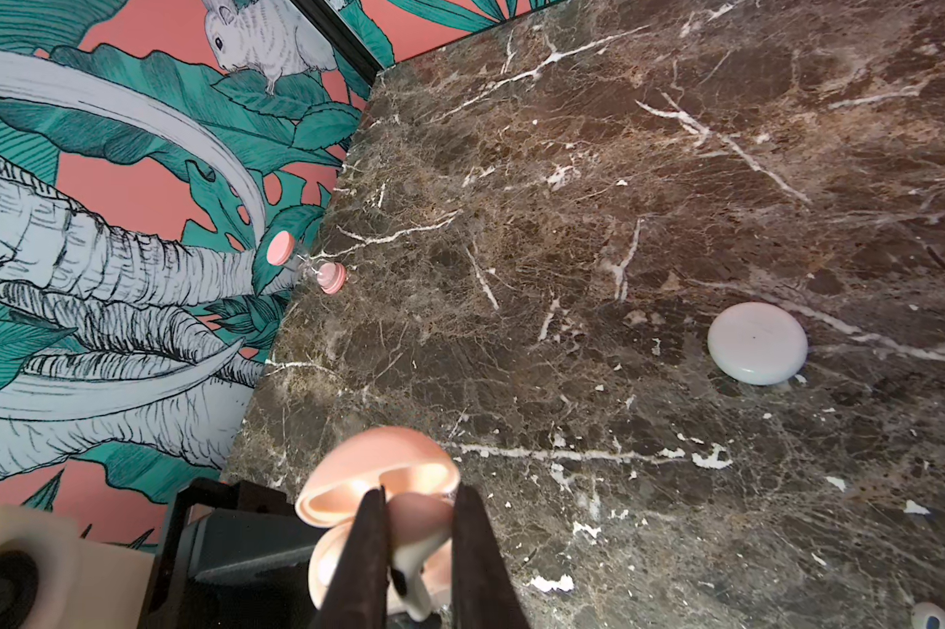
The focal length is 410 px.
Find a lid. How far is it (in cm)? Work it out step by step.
Location: (392, 458)
Opposite edges: (301, 491), (444, 452)
Span in pixels = sqrt((444 - 301)^2 + (491 - 452)^2) = 148 px
Physical span ≈ 4.3 cm
Depth = focal length * physical span / span in pixels = 410 * 4.3 / 148 = 11.9 cm
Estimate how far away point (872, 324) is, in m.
0.246
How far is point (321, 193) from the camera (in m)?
0.738
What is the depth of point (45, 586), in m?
0.106
